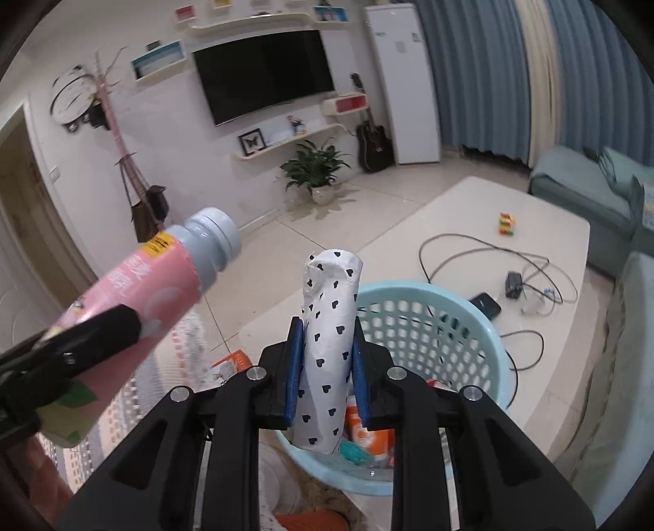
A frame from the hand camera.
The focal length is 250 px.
- distance camera to the surface at [420, 373]: 0.408 meters
- depth order the surface at [420, 404] vs the surface at [462, 338] - farther: the surface at [462, 338]
- viewer distance to the surface at [312, 346]: 0.097 meters
